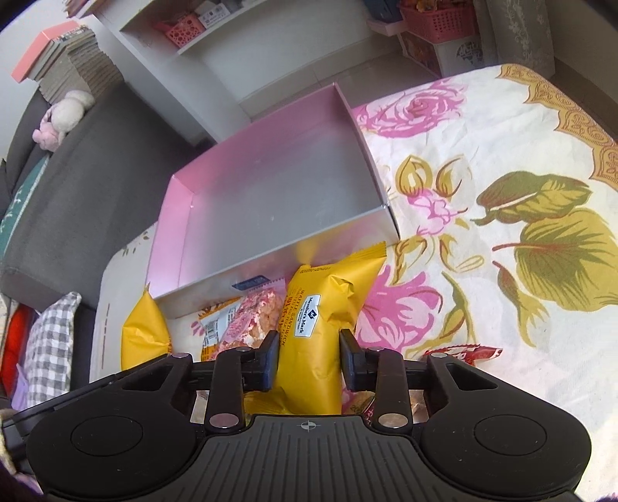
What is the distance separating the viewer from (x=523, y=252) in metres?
0.163

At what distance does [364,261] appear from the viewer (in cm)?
14.4

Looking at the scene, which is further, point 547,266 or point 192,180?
point 192,180

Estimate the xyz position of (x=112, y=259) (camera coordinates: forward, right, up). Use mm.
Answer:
(450, -368, 15)

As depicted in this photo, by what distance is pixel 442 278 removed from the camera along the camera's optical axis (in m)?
0.186

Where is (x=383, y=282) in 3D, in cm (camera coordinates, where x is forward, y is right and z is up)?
(20.5, 5.4, -1.1)

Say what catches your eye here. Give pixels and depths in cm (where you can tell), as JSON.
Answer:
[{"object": "red wrapper", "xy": [462, 352]}, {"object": "pink packet", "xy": [252, 321], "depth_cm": 19.3}, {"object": "flowered cloth", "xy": [501, 155], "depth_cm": 19.9}, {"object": "labelled yellow packet", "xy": [320, 308], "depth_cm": 12.5}]

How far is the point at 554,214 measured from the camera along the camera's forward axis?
15.9 cm

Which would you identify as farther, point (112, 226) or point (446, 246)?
point (112, 226)

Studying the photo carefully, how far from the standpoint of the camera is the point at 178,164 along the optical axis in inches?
36.40

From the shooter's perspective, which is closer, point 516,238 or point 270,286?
point 516,238

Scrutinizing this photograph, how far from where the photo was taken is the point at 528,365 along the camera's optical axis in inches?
5.29

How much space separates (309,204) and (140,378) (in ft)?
0.739

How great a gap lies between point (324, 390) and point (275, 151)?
29.9 cm

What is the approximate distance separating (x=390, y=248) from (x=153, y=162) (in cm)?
87.5

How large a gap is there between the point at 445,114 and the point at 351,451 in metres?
0.309

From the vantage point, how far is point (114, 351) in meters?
0.332

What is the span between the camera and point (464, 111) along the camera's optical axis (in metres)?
0.237
